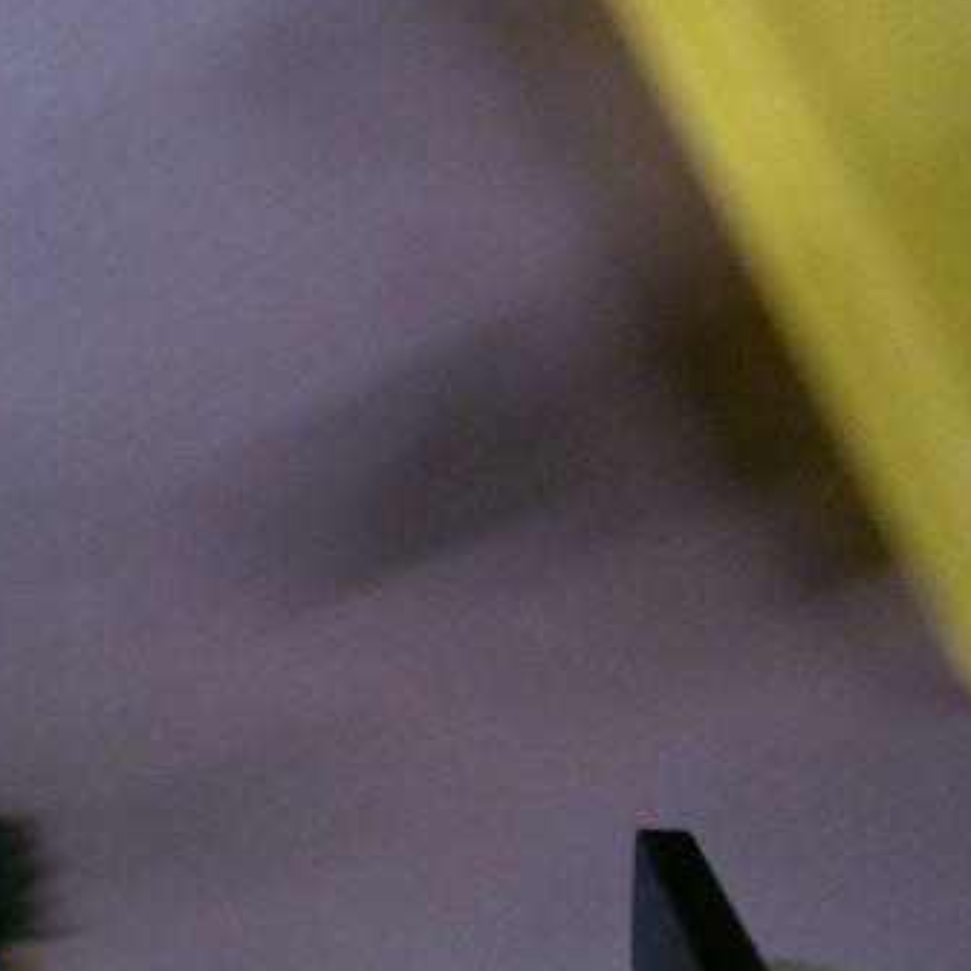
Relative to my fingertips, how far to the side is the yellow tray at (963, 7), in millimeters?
Right by 109mm
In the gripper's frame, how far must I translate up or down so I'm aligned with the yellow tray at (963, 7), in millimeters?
Up by 130mm
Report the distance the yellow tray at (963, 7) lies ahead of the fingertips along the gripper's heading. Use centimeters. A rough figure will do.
About 4cm
